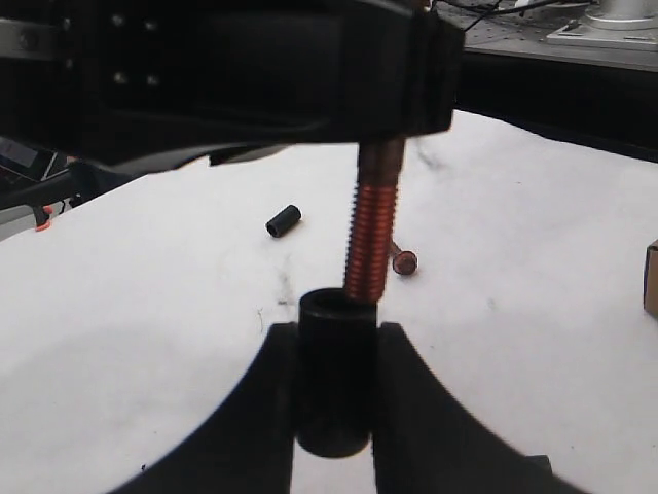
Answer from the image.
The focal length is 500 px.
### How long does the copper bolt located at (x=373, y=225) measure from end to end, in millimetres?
That's around 35 millimetres.

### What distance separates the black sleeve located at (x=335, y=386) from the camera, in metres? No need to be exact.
It's about 0.11 metres away.

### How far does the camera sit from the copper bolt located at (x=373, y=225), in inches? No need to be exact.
I'd estimate 4 inches.

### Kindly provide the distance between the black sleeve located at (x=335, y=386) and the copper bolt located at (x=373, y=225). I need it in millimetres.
Best guess: 34 millimetres.

